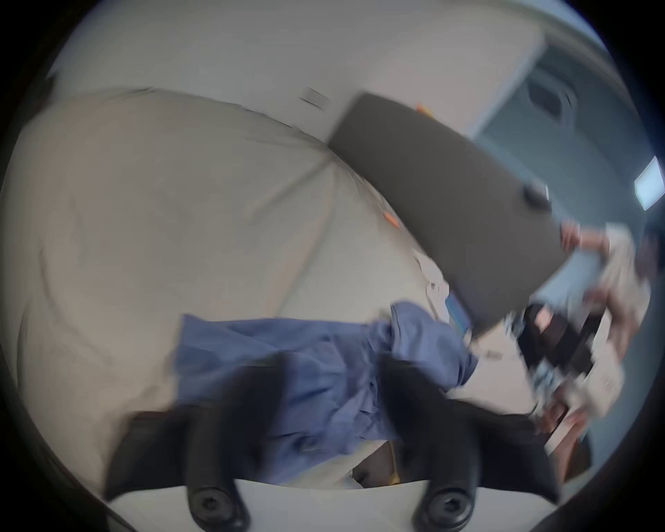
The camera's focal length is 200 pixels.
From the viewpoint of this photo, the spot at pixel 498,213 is 52.1 centimeters away.
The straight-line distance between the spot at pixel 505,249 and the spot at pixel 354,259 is 55.9 centimeters.
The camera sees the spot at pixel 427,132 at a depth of 71.0 centimeters.
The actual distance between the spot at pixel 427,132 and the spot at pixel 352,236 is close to 71.2 centimeters.
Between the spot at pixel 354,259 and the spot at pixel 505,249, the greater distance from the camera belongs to the spot at pixel 505,249.
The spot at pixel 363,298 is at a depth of 35.0 centimeters.
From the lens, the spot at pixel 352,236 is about 48.0 centimeters away.
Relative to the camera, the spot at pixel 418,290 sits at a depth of 52.7 centimeters.
